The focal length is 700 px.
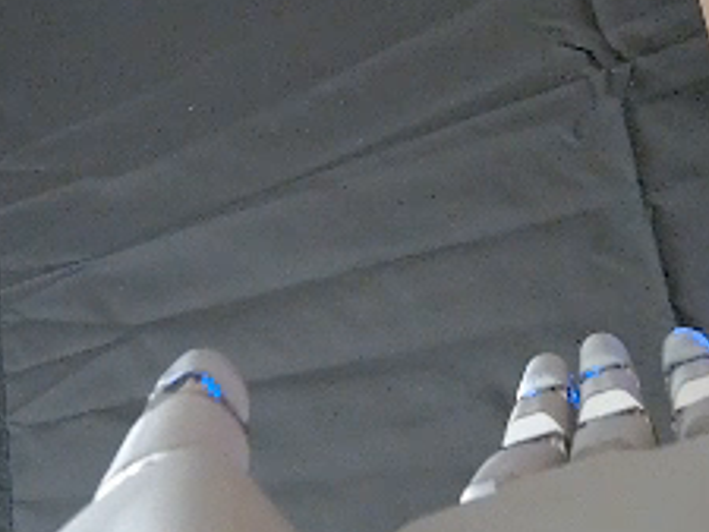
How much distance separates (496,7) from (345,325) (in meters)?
0.31

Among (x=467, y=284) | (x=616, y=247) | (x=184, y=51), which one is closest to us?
(x=616, y=247)

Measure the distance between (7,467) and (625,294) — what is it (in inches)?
27.63

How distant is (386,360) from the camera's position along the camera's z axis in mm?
681

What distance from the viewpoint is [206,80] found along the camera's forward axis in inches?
30.99

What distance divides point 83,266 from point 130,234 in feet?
0.23

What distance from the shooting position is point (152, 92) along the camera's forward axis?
81.9 centimetres

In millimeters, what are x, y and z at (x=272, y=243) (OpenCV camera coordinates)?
(-82, -21, 735)

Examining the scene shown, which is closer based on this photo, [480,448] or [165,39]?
[480,448]

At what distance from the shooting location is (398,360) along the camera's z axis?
0.68m

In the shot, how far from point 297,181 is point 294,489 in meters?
0.29

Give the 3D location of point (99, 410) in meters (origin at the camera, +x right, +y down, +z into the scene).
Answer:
(-0.279, 0.148, 0.800)

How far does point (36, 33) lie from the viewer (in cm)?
90.9

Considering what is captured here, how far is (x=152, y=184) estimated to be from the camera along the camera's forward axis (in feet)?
2.64

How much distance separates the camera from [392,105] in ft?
2.23

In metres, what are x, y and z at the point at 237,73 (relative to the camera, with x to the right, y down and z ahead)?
(-0.122, -0.190, 0.769)

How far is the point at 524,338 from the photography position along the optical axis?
622mm

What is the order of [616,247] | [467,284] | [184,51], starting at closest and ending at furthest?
[616,247]
[467,284]
[184,51]

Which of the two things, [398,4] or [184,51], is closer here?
[398,4]

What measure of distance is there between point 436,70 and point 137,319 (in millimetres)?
410

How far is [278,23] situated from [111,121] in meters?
0.23

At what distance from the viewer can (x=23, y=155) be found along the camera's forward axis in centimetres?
89.3
